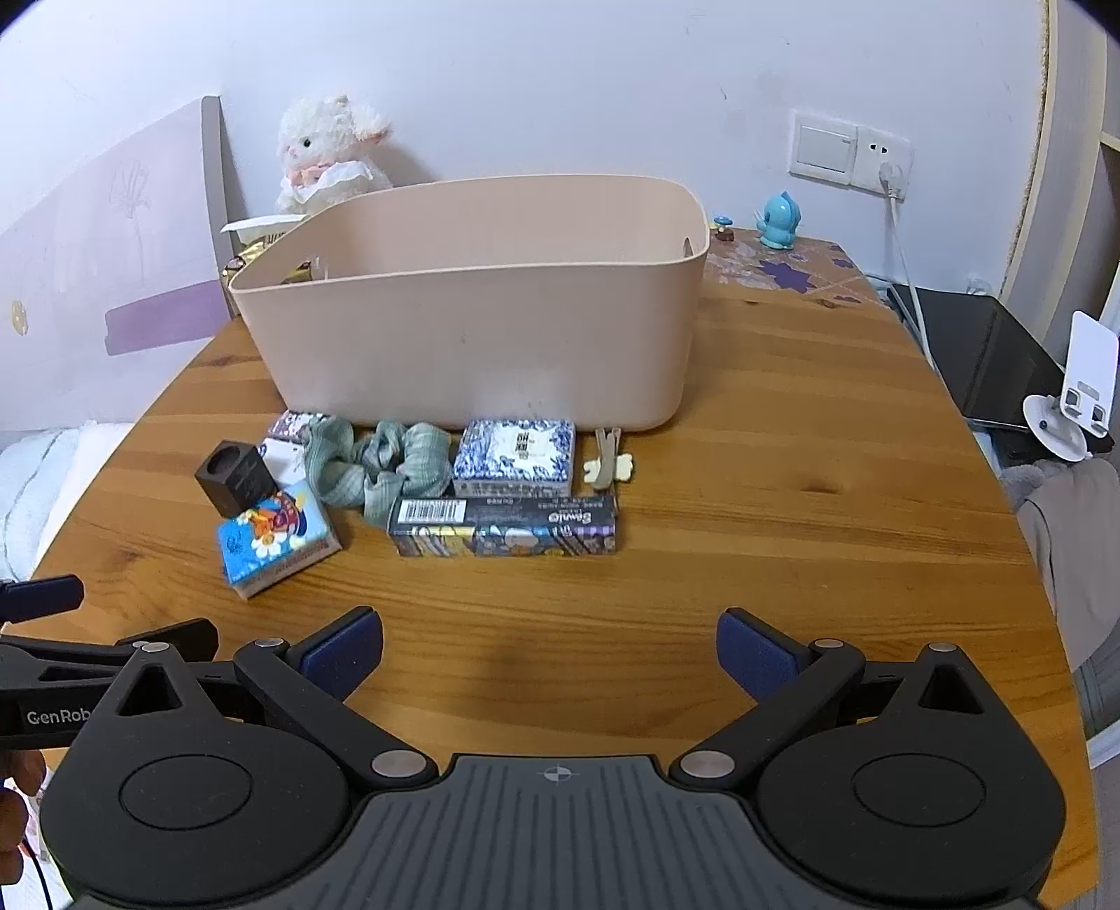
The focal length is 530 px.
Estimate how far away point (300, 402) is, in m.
0.32
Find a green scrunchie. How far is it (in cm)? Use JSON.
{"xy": [382, 466], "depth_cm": 29.4}
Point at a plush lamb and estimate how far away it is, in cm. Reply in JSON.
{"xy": [326, 151], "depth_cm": 48.0}
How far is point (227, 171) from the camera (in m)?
0.58
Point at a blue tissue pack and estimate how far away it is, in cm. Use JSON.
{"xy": [277, 536], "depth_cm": 25.5}
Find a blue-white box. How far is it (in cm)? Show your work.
Position in the image: (515, 456)
Opposite edges: (455, 458), (573, 458)
Size in pixels = 573 - 455 = 118 px
Physical size ~ 6.6 cm
Depth = focal length * physical size / size in pixels = 530 * 6.6 / 118 = 29.6 cm
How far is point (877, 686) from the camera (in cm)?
7.7
